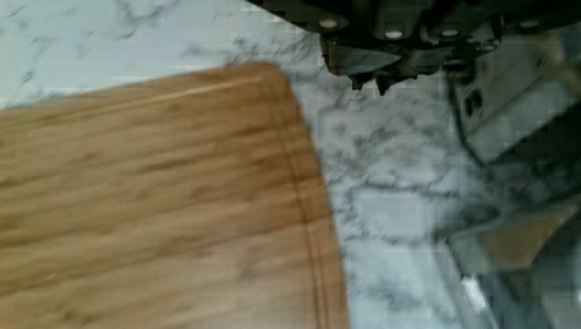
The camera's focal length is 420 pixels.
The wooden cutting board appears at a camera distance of 364 mm.
